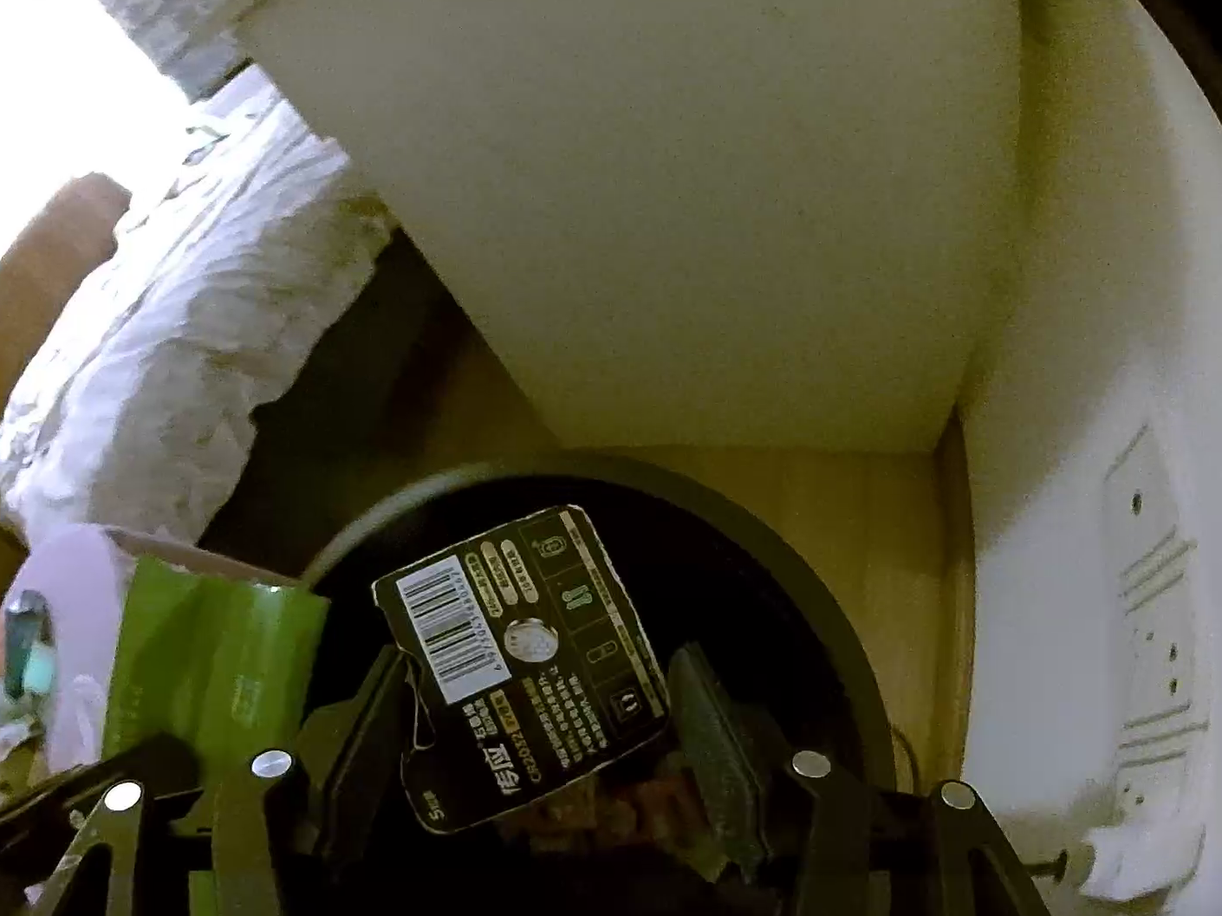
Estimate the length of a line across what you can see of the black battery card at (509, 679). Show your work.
Physical size ≈ 6.8 cm
Endpoints: (451, 544), (558, 791)
Apparent size = √((558 - 451)² + (791 - 544)²) = 269 px
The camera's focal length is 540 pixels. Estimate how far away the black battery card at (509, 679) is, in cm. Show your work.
Distance = focal length · physical size / apparent size = 540 · 6.8 / 269 = 13.7 cm
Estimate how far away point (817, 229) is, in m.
0.366
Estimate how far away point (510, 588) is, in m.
0.135
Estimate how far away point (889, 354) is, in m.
0.470
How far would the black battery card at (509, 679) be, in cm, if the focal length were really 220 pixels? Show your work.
Distance = focal length · physical size / apparent size = 220 · 6.8 / 269 = 5.6 cm
